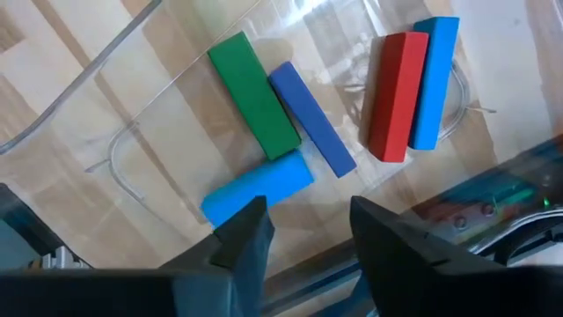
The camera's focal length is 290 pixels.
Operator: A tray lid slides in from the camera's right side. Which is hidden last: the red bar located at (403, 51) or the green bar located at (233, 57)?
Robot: the green bar
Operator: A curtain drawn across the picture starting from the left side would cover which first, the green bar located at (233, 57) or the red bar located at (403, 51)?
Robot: the green bar
